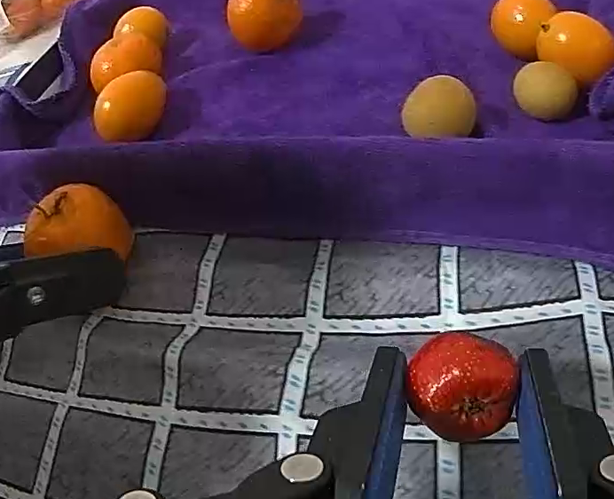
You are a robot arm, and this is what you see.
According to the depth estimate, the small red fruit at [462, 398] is 4 in from the camera.
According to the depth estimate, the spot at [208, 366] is 6 in from the camera.
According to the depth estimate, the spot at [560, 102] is 7 in from the camera.
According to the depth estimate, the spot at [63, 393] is 7 in from the camera.
